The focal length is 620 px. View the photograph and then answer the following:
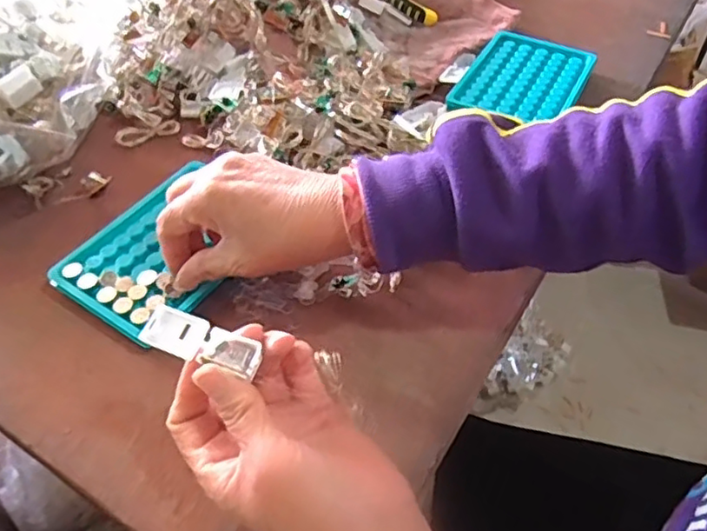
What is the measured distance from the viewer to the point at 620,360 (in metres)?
1.17

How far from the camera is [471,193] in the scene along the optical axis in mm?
310

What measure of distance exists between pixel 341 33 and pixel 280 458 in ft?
1.28

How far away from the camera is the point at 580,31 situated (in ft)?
1.99

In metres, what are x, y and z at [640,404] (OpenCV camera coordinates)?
(0.542, 0.262, 1.158)

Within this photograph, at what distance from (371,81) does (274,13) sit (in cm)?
11.7

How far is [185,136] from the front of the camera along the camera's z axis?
1.661 feet

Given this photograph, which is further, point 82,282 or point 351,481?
point 82,282

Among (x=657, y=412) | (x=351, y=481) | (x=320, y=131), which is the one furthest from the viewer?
(x=657, y=412)

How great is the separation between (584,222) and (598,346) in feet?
3.10

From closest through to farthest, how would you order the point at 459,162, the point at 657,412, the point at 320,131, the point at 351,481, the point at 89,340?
the point at 351,481
the point at 459,162
the point at 89,340
the point at 320,131
the point at 657,412

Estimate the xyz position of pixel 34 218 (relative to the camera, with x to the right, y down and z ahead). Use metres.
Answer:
(-0.229, -0.035, 0.457)

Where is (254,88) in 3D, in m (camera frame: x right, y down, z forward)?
(-0.081, -0.145, 0.499)

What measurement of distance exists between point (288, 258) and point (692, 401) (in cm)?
109.7

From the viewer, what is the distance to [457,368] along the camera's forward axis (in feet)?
1.19

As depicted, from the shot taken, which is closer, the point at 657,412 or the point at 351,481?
the point at 351,481

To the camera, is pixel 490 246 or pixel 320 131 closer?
pixel 490 246

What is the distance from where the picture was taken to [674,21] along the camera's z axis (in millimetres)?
616

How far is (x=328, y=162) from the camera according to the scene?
45.3 centimetres

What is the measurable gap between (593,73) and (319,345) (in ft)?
1.23

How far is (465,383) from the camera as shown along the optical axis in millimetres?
358

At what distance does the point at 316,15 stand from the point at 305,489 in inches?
16.24

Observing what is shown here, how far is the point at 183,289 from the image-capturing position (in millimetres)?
388
